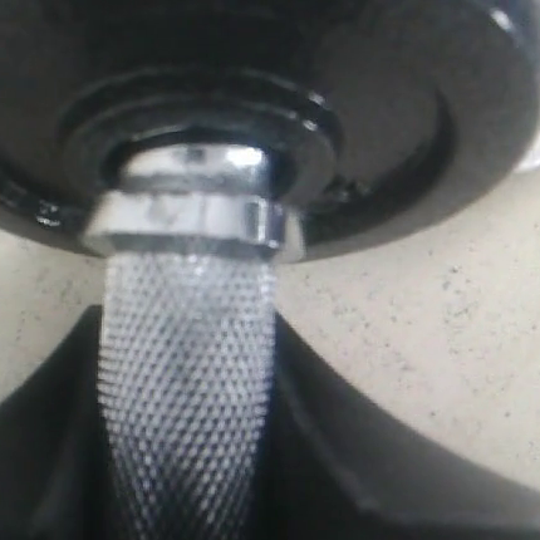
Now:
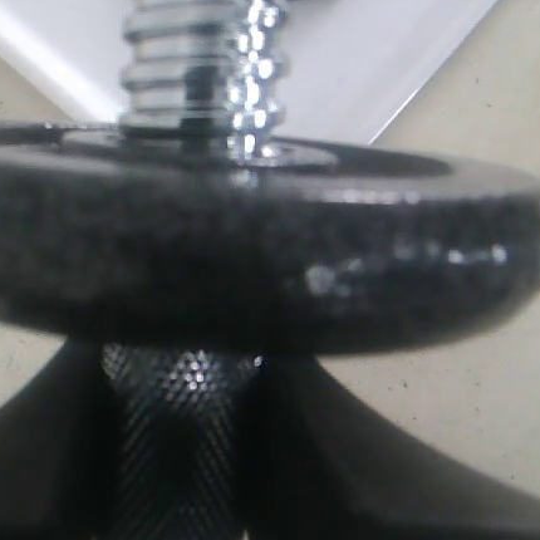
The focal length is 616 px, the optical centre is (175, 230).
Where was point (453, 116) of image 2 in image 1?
out of view
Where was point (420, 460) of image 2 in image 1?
on the gripper
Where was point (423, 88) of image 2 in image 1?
out of view
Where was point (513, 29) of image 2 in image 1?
out of view
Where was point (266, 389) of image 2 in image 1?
on the gripper
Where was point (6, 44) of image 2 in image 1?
out of view
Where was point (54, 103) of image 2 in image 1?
out of view
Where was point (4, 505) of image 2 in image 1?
on the gripper
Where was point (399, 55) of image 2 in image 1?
out of view
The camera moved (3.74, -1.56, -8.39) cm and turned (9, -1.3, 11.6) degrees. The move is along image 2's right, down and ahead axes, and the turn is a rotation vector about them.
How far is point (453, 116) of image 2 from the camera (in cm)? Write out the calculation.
Match in image 1: out of view, so can't triangulate
Depth ≈ 25.3 cm
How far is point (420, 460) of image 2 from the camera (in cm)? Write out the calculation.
Match in image 1: it moves with the camera, so can't triangulate
Depth ≈ 7.3 cm
